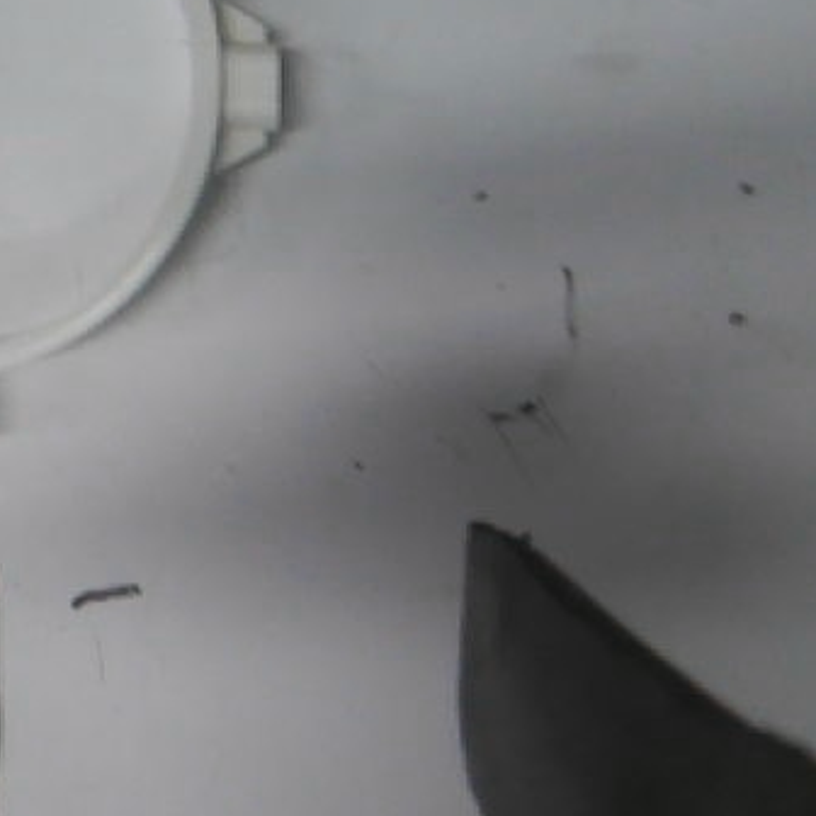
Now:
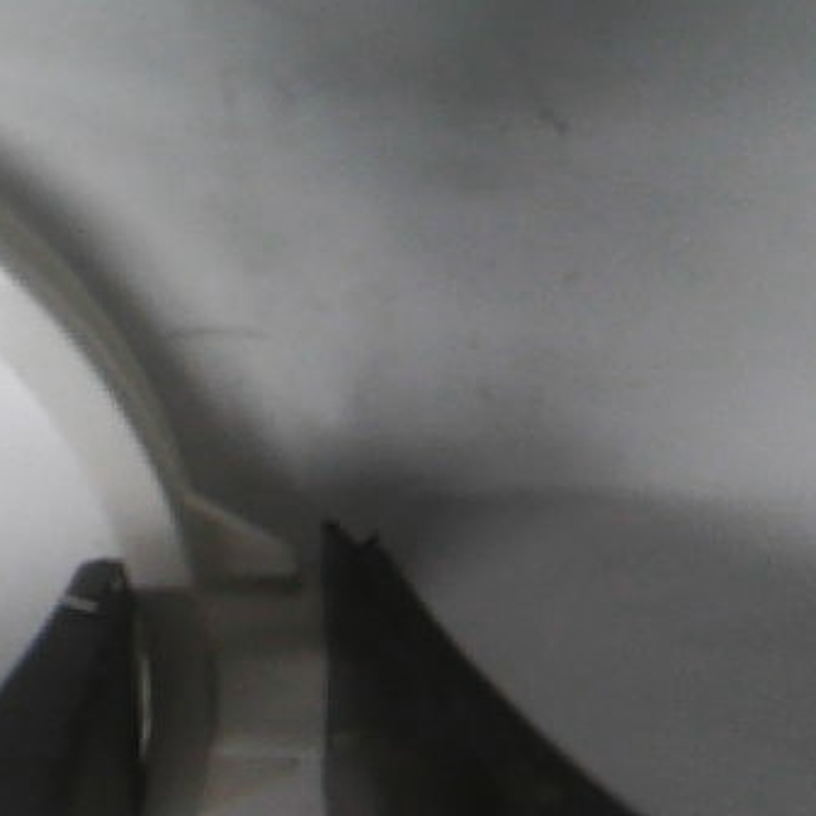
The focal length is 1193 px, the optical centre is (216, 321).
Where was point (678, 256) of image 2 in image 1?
out of view
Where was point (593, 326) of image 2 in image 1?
out of view
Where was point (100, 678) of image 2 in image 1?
on the gripper
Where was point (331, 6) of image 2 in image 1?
out of view
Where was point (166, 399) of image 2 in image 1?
out of view
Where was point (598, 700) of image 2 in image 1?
out of view
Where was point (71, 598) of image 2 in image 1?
on the gripper
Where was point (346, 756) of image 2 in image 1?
on the gripper
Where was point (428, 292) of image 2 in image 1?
out of view
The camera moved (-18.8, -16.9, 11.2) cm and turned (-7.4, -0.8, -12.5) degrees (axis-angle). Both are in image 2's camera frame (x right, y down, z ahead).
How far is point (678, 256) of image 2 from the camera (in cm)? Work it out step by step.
Match in image 1: out of view, so can't triangulate
Estimated depth ≈ 12.5 cm
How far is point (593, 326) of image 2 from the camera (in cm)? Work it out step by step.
Match in image 1: out of view, so can't triangulate
Estimated depth ≈ 12.7 cm
